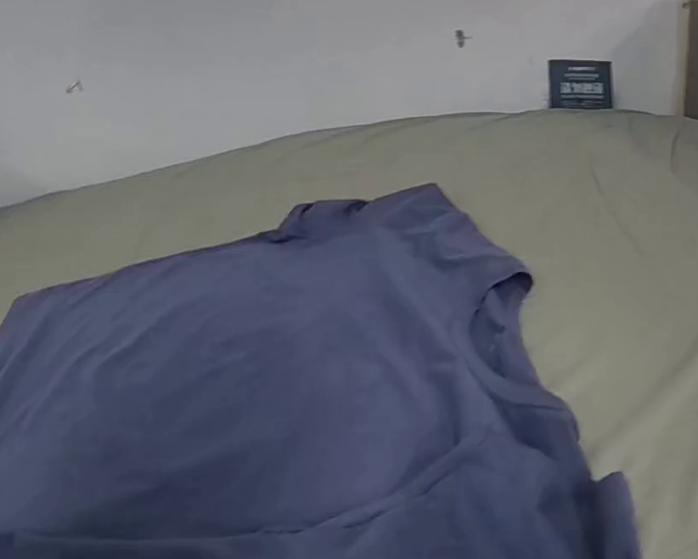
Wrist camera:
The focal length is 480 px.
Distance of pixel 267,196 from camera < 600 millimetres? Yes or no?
no
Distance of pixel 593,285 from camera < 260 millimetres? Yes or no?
no
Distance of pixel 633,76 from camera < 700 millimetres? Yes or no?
no
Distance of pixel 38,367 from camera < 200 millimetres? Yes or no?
no
